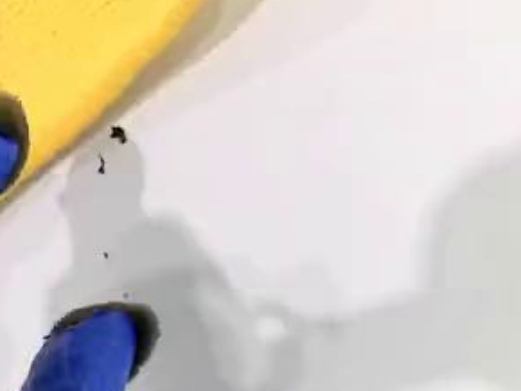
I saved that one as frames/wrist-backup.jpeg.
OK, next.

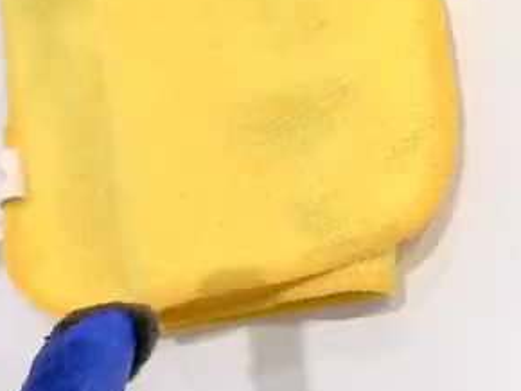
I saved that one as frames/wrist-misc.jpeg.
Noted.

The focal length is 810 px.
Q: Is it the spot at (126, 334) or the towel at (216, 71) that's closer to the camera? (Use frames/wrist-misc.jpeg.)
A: The spot at (126, 334), by the look of it.
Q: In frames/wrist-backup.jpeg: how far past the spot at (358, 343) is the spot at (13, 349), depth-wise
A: The gap is 3.2 cm.
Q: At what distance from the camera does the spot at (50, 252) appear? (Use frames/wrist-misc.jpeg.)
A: It's 26.0 cm away.
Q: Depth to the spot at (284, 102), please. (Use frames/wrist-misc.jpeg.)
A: It's roughly 22.0 cm from the lens.
